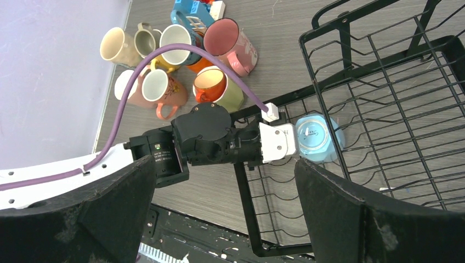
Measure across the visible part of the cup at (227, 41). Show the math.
Real size ≈ 13.3 cm
Endpoints: (209, 27), (256, 63)
Size in the image = √((256 - 209)² + (63 - 27)²) = 59 px
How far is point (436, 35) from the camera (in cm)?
42.2
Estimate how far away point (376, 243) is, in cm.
6.8
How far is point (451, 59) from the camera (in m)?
0.381
